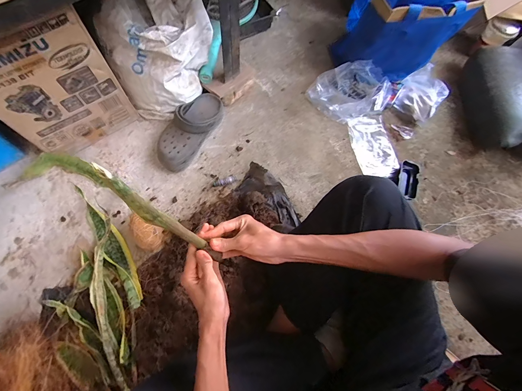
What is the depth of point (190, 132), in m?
0.641
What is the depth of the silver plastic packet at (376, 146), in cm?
76.0
